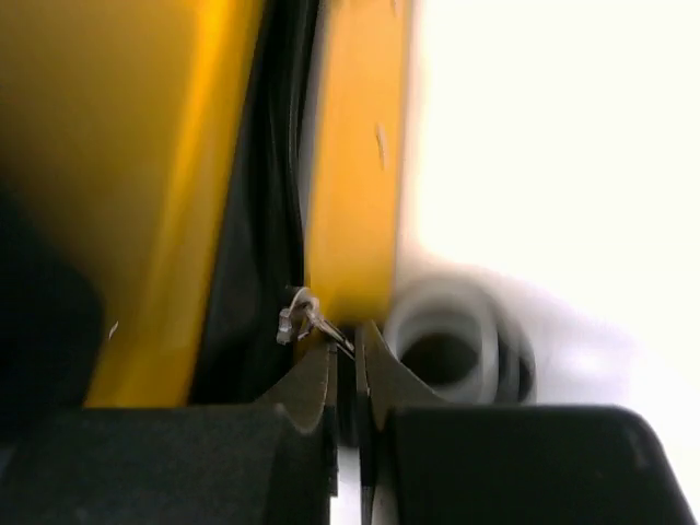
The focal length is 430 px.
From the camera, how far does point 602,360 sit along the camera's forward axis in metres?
0.171

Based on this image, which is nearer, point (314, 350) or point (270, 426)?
point (270, 426)

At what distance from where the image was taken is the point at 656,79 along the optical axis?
0.186 meters

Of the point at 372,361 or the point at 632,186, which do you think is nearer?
the point at 372,361

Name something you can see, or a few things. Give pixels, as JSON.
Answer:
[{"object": "shell", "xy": [350, 165]}, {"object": "luggage wheel", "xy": [444, 339]}]

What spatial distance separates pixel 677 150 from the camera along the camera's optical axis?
0.176m

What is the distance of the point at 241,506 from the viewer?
37 millimetres

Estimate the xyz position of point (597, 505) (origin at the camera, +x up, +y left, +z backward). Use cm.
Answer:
(-1.7, -1.7, -3.0)

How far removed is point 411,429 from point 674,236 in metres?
0.179

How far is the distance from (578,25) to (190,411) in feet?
0.817

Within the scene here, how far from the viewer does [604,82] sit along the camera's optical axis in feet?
0.645

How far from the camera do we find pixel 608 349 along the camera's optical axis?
171 millimetres

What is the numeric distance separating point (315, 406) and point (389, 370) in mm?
24

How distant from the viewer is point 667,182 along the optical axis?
0.175 m

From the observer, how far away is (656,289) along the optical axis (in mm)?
169

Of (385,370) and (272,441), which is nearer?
(272,441)

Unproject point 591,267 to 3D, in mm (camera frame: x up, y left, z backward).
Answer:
(0, -99, -182)
